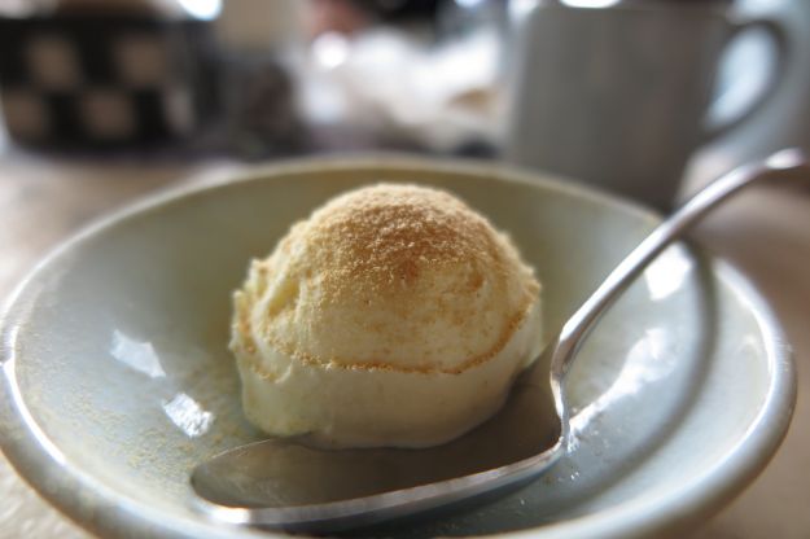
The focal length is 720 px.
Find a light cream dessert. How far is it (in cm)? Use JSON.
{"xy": [384, 321], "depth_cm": 12.1}
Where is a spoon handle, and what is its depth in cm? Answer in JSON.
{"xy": [662, 240], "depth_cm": 13.9}
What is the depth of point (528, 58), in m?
0.20
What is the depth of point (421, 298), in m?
0.12
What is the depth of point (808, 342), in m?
0.15
